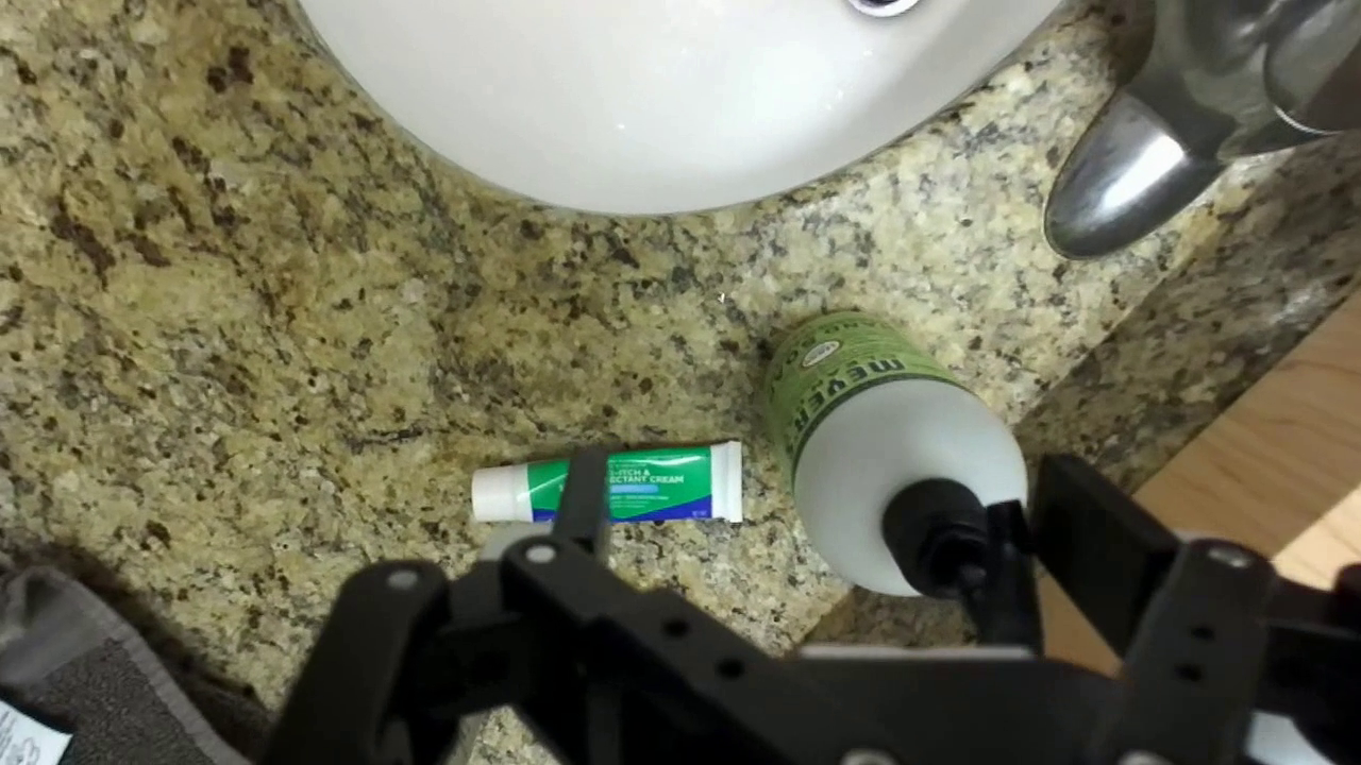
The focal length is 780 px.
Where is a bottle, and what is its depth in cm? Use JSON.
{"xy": [903, 457], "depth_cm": 20.4}
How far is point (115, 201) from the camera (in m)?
0.313
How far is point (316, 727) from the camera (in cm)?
8.2
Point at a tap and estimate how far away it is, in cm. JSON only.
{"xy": [1127, 175], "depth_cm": 30.2}
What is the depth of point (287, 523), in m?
0.356
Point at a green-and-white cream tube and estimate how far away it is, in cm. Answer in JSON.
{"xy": [665, 485], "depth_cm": 33.7}
